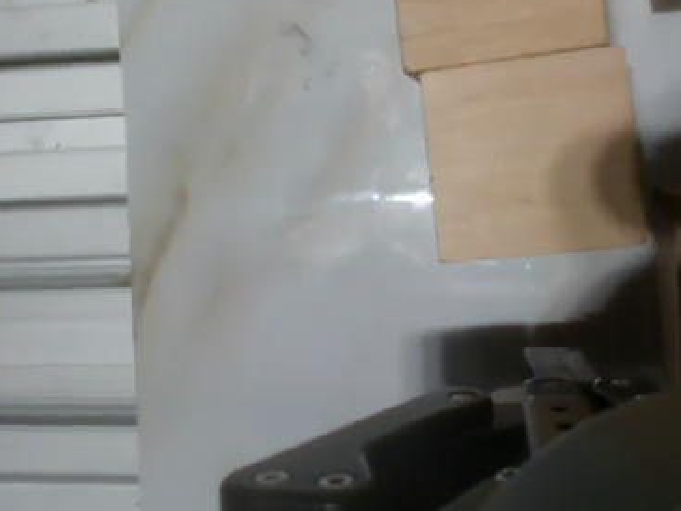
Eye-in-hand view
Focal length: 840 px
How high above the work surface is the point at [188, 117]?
Approx. 0 centimetres
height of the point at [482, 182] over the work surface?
Approx. 5 centimetres
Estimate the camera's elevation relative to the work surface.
Approx. 25 centimetres
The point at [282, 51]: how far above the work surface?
Approx. 0 centimetres
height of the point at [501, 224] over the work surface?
Approx. 5 centimetres
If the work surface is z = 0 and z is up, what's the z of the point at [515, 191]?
Approx. 5 centimetres
